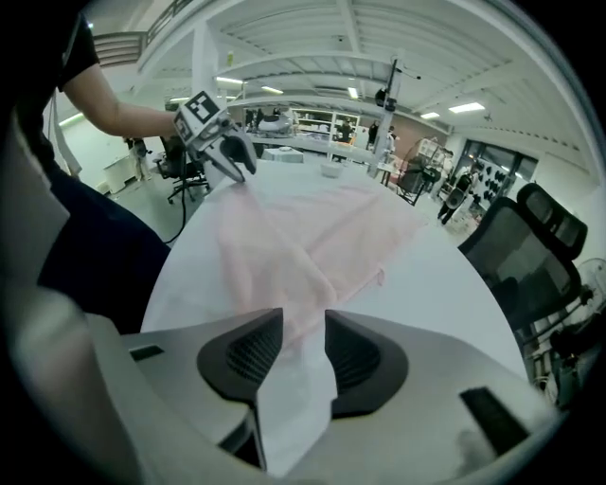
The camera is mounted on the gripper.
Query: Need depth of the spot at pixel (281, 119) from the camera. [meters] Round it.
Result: 1.29 m
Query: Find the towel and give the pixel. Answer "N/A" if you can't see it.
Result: (303, 237)
